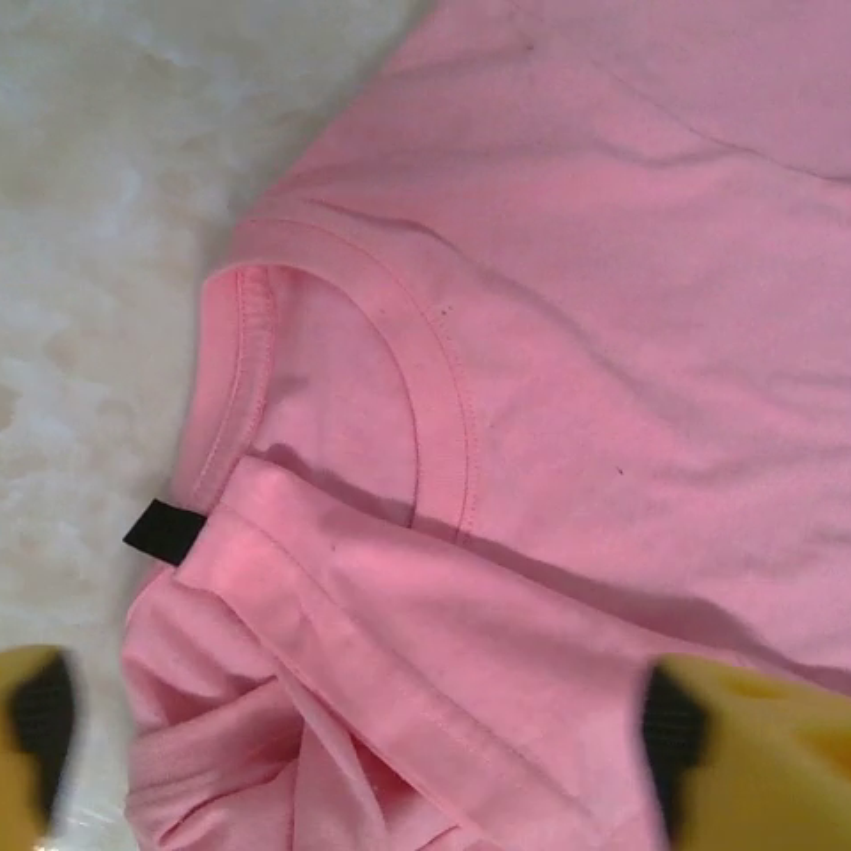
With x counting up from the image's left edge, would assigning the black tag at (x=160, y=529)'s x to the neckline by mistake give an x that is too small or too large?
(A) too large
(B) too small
B
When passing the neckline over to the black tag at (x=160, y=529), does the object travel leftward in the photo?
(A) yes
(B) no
A
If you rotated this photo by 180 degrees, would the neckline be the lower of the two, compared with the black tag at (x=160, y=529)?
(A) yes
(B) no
A
